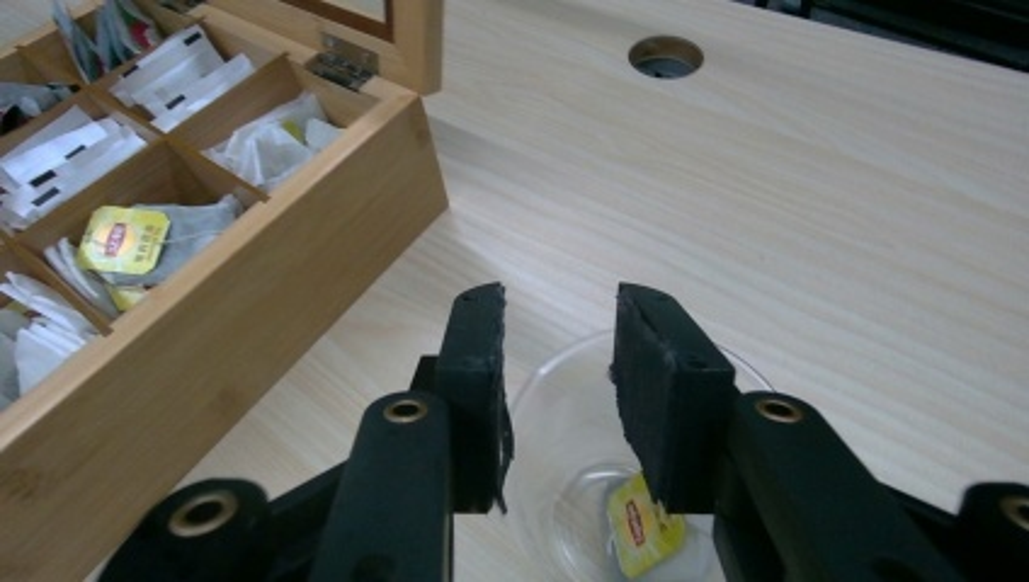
Along the camera's viewing axis, the yellow tag at 127,231 is 21.5 cm out.
The yellow tag at 127,231 measures 3.1 cm across.
The distance between the camera and the box comes out to 18.6 cm.
